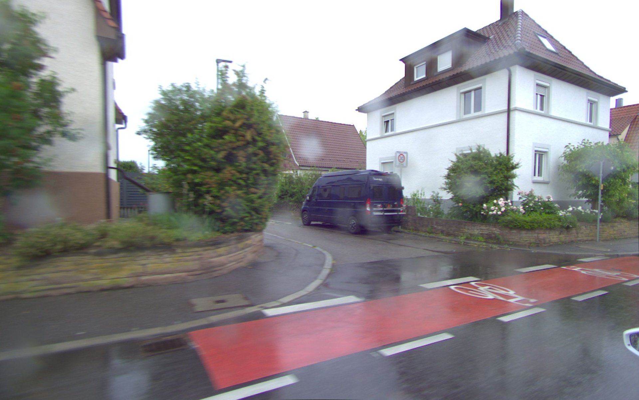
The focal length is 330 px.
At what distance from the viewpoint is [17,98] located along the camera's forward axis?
4.05 m

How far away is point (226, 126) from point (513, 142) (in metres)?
12.4

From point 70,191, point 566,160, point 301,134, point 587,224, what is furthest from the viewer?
point 301,134

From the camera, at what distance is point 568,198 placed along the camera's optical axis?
16.3 metres

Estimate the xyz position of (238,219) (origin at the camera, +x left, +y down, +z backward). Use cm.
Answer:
(174, 34, -686)

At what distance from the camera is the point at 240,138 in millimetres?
6493

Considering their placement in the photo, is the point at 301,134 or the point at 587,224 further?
the point at 301,134

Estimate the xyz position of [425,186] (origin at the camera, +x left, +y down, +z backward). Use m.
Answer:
(-5.62, -0.82, -17.82)

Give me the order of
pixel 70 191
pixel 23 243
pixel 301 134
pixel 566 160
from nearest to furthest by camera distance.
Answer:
pixel 23 243 → pixel 70 191 → pixel 566 160 → pixel 301 134

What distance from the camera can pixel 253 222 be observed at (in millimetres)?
7086

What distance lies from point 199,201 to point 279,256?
2.02 meters

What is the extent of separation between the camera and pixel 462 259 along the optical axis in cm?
1242

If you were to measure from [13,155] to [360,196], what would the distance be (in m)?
10.6

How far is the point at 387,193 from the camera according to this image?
13394 mm

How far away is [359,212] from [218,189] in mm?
7526

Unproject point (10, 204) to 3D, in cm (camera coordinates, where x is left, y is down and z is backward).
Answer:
(567, 4, -595)

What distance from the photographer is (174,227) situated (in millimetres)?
6194

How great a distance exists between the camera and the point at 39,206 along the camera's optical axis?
6148mm

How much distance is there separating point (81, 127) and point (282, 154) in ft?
12.3

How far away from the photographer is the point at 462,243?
12.5 m

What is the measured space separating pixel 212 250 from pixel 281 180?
2.31 metres

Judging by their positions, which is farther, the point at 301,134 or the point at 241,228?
the point at 301,134

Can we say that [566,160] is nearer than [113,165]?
No
